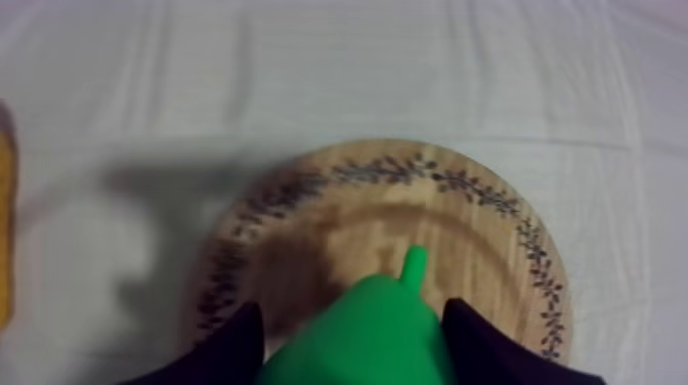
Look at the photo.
Question: What's the range from the camera to the surface at x=345, y=229?
Answer: Roughly 12.2 inches

Question: How far is the surface at x=285, y=26 from me, looking through this camera?
Answer: Roughly 12.8 inches

Question: distance camera the surface at x=235, y=42
Answer: Roughly 12.5 inches

